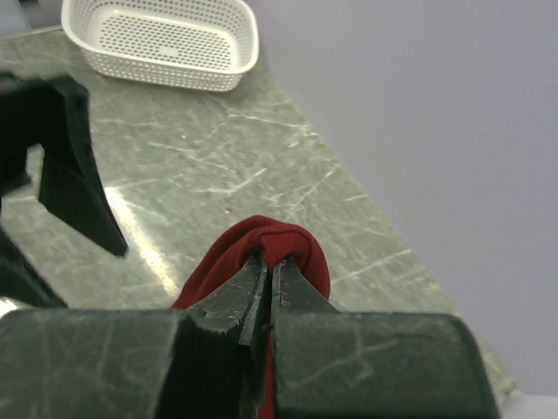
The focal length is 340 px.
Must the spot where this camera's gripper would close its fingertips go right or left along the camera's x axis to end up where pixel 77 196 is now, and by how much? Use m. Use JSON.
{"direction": "left", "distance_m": 0.140}

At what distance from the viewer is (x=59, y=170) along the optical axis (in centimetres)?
22.9

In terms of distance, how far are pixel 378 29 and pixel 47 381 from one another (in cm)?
66.1

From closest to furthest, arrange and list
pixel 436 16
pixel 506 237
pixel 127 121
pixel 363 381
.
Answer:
pixel 363 381 < pixel 436 16 < pixel 506 237 < pixel 127 121

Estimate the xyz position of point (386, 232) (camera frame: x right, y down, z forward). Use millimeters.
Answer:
(216, 53, 733)

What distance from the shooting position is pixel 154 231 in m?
0.582

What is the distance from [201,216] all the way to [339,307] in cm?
30.2

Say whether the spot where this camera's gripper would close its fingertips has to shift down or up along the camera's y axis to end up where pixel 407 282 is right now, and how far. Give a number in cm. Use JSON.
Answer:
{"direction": "down", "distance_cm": 13.4}

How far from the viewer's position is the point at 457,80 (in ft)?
1.719

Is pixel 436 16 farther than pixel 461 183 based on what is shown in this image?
No

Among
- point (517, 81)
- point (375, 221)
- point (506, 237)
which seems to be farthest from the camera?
point (375, 221)

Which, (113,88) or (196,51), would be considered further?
(196,51)

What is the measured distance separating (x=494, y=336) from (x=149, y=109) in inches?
32.41

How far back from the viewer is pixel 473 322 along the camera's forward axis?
0.702 m

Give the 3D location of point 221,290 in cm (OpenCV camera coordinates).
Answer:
(-1.7, 2.2, 9.2)

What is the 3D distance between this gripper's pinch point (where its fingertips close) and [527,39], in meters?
0.491

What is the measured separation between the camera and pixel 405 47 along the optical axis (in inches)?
22.02

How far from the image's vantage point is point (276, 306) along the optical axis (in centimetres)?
8.0

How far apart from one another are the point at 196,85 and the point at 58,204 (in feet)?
1.721

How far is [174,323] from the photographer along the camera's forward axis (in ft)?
0.109

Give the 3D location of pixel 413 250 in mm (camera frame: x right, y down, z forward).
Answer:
(275, 91, 736)

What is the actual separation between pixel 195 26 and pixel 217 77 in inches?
8.47

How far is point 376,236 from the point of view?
0.722 meters

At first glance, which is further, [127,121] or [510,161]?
[127,121]

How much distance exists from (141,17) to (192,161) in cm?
37.9

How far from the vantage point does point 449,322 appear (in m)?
0.033

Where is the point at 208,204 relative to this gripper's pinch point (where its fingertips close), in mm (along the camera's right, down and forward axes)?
(-137, -24, 484)
